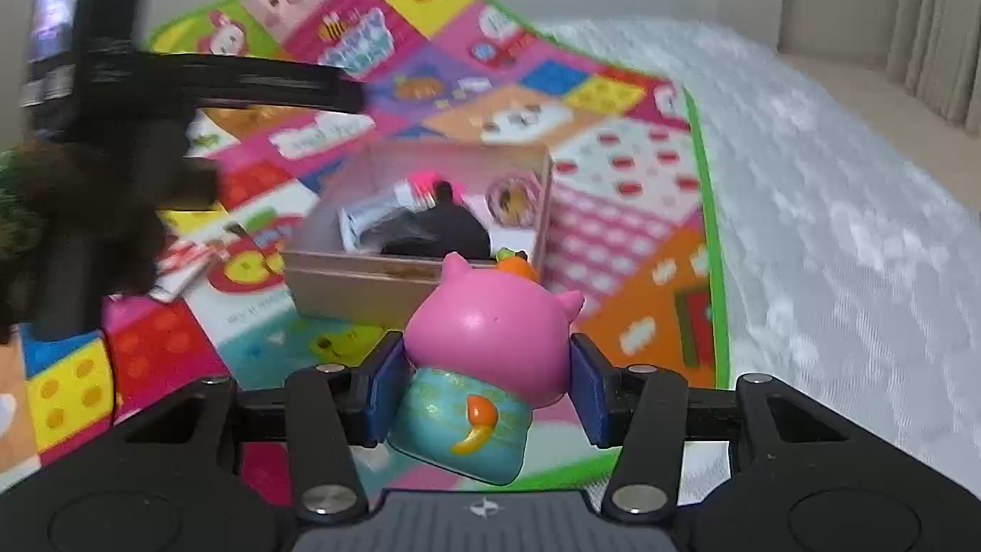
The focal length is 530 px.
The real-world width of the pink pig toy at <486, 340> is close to 4cm.
